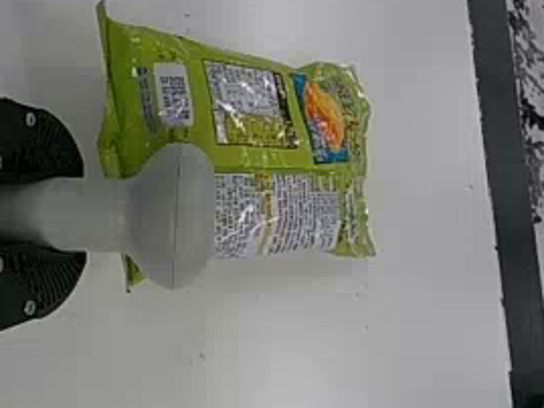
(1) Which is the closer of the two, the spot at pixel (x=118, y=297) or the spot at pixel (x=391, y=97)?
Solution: The spot at pixel (x=118, y=297) is in front.
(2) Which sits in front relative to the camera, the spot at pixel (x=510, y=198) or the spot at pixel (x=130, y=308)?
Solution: That's the spot at pixel (x=130, y=308).
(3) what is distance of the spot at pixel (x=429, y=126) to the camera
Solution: 49.6 cm.
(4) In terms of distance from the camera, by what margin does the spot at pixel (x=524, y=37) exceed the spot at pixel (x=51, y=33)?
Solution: Approximately 214.6 cm.
